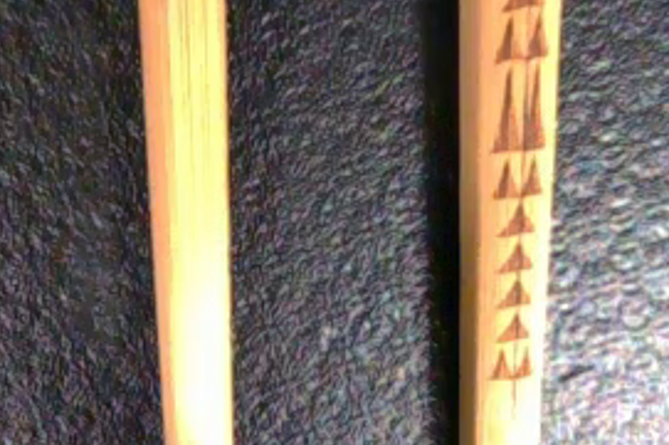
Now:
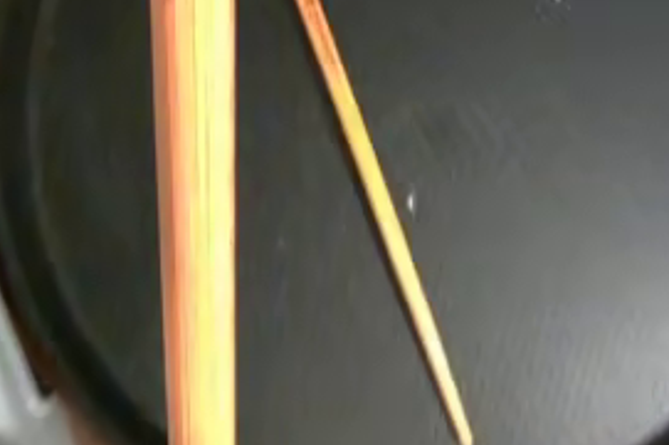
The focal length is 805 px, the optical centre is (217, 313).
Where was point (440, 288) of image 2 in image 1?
out of view
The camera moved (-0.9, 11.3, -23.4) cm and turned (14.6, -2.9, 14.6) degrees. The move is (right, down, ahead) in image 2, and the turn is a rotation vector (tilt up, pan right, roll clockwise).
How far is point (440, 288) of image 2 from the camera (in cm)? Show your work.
Match in image 1: out of view, so can't triangulate
Depth by eye ≈ 32.9 cm
